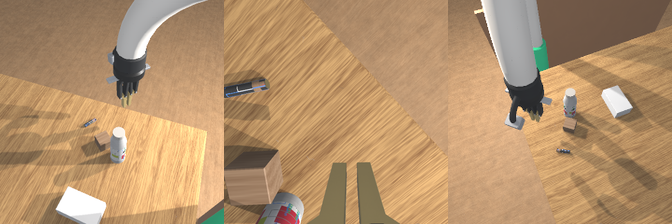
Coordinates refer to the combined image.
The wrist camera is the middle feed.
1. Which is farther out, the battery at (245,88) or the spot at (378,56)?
spot at (378,56)
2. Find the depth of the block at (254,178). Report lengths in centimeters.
18.0
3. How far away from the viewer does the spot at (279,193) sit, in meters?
0.224
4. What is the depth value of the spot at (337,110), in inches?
7.8
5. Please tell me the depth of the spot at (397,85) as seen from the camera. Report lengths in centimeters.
102.2
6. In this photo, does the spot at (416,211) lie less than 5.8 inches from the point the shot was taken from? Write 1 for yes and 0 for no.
0
